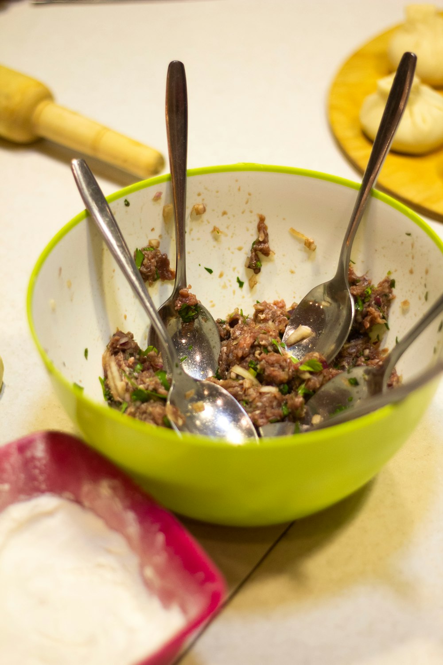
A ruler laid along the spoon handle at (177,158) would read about 12.3 cm.
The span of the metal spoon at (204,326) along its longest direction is 17.6 cm.
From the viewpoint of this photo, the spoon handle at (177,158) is 49.0 cm away.
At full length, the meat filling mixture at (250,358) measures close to 15.4 cm.
